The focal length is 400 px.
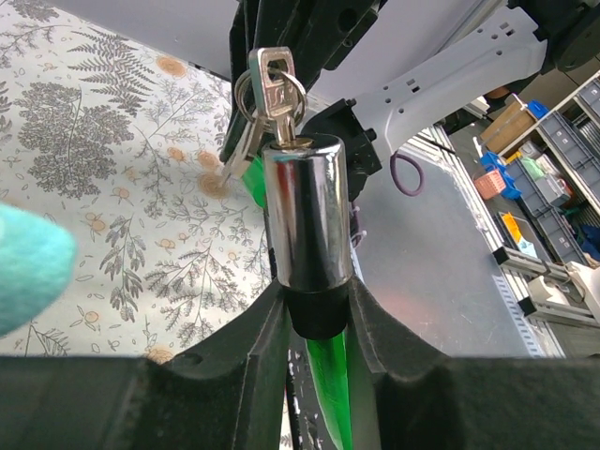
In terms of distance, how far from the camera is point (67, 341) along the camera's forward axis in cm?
30.3

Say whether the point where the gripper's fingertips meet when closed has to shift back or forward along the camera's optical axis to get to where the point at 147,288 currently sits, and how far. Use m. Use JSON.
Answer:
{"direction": "forward", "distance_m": 0.212}

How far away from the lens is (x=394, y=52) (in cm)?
72.1

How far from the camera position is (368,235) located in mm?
585

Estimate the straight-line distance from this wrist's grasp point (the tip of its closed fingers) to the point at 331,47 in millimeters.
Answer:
99

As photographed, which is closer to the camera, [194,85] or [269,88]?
[269,88]

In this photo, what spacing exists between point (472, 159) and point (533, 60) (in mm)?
3718

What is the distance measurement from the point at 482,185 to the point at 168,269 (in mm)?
3546

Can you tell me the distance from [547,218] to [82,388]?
402.5 centimetres

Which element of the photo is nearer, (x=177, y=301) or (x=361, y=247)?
(x=177, y=301)

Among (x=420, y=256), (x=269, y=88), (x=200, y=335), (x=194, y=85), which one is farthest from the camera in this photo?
(x=420, y=256)

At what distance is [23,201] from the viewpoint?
0.349 m

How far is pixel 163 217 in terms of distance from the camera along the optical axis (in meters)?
0.416

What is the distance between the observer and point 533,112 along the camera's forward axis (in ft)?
12.591

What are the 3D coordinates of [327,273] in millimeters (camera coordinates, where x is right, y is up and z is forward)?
(8, -13, 109)

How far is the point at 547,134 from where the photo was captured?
371.0 cm

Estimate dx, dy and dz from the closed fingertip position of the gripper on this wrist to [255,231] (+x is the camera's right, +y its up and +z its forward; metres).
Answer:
(-0.058, 0.013, 0.324)

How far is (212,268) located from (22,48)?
1.043 ft

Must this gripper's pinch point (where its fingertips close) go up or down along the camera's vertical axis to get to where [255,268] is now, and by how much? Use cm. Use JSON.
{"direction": "down", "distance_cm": 2.7}

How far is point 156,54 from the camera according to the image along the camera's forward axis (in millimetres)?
576

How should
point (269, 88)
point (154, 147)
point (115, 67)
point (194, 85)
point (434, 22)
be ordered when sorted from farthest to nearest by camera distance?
point (434, 22) → point (194, 85) → point (115, 67) → point (154, 147) → point (269, 88)

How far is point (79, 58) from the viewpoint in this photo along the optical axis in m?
0.487

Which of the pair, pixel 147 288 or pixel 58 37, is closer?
pixel 147 288

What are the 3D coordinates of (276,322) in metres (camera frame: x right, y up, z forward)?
(-0.006, -0.024, 0.100)

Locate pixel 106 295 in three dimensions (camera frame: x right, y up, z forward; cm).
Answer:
(-15.8, -5.8, 33.8)

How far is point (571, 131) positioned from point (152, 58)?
4.078 metres

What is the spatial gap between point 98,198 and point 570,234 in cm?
381.1
